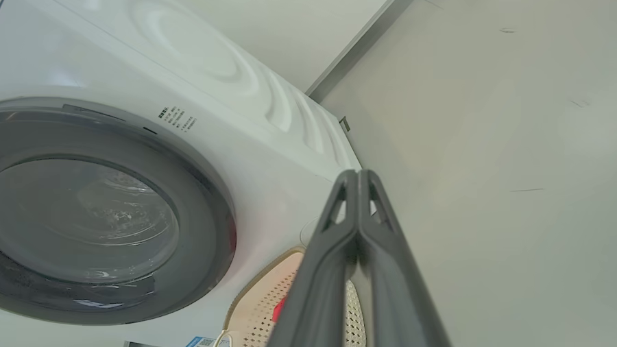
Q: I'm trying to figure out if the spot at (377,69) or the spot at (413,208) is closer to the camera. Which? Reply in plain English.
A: The spot at (413,208) is the nearer one.
